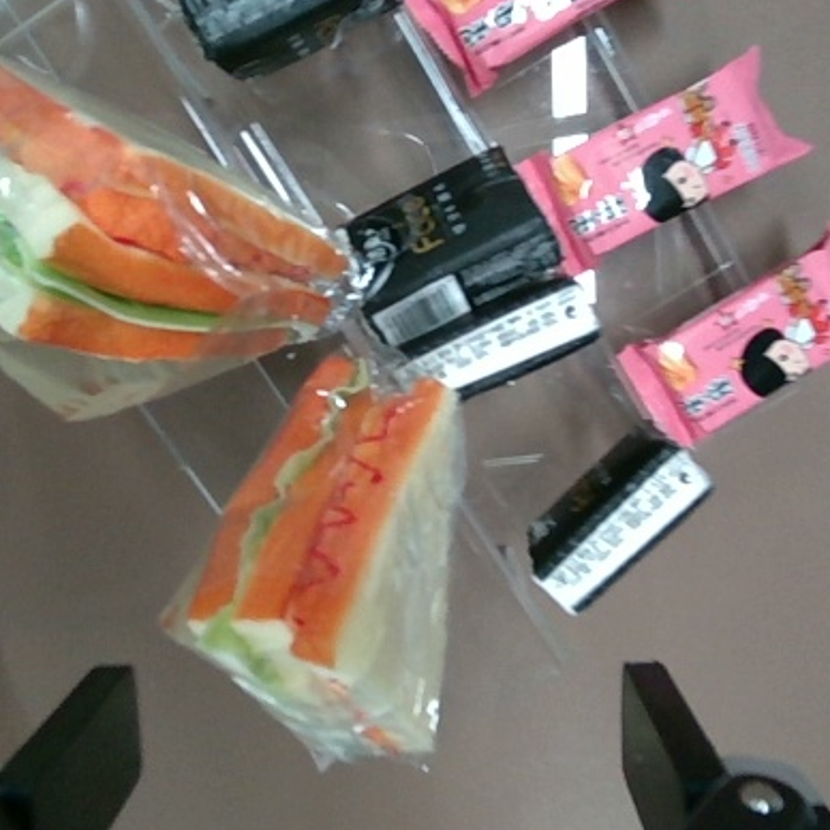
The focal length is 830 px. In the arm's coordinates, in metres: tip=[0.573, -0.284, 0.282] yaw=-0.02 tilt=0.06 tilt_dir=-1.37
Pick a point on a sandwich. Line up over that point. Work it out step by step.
Sandwich: at (334, 555)
Where the gripper would land: (399, 550)
Offset right in the image ≈ -0.016 m
Offset up in the image ≈ 0.002 m
Image right, in the arm's axes = (cos(yaw), sin(yaw)) = (cos(-0.02), sin(-0.02)) = (1.000, -0.020)
Image up, in the arm's axes = (-sin(yaw), cos(yaw)) = (0.020, 1.000)
Move = offset right · image right + offset up · image up = -0.016 · (1.000, -0.020) + 0.002 · (0.020, 1.000) = (-0.016, 0.002) m
Target = tip + move = (0.573, -0.284) + (-0.016, 0.002) = (0.557, -0.282) m
Length of the move = √((-0.016)² + 0.002²) = 0.016 m
Lined up before moving (within 0.02 m)? 0.016 < 0.02, so yes
